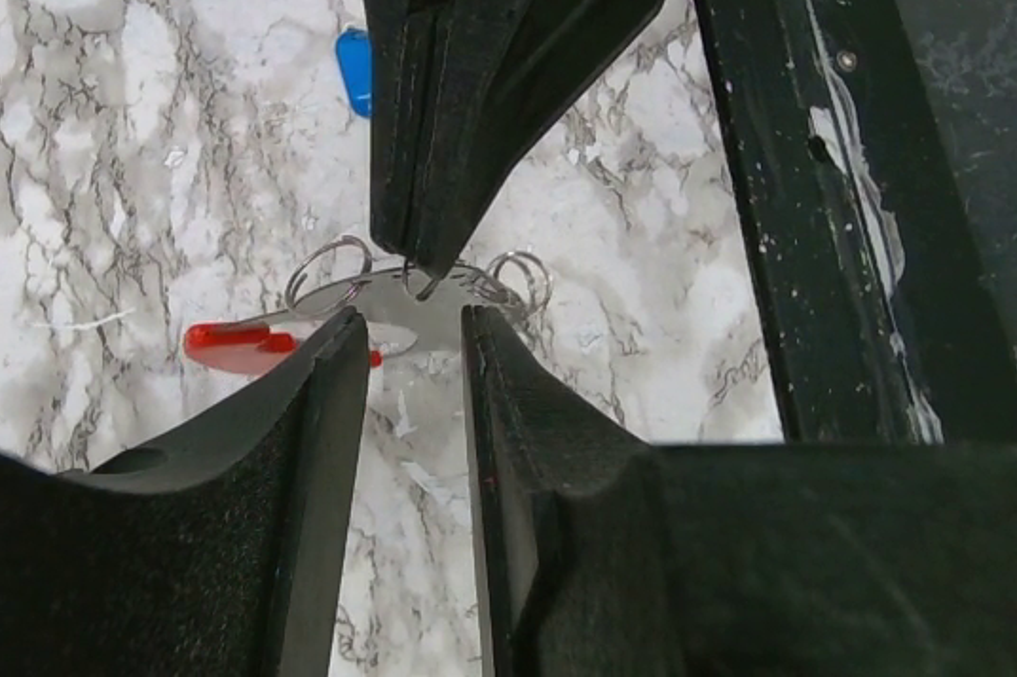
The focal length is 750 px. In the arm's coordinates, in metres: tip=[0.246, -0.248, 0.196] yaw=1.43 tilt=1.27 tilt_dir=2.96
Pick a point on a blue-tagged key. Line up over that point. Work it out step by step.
Blue-tagged key: at (353, 50)
Going straight down, the gripper lands at: (379, 438)
Offset right in the picture: about -0.019 m
Offset up in the picture: about 0.184 m
Picture right, in the arm's axes = (cos(yaw), sin(yaw)) = (cos(1.43), sin(1.43)) = (0.140, 0.990)
Picture up, in the arm's axes = (-sin(yaw), cos(yaw)) = (-0.990, 0.140)
Move = offset right * picture right + offset up * picture up = -0.019 * (0.140, 0.990) + 0.184 * (-0.990, 0.140) = (-0.185, 0.007) m
Target = tip + move = (0.246, -0.248) + (-0.185, 0.007) = (0.061, -0.241) m
Distance to move = sqrt((-0.185)^2 + 0.007^2) = 0.185 m
Lined up already (within 0.02 m)? 0.185 >= 0.02, so no
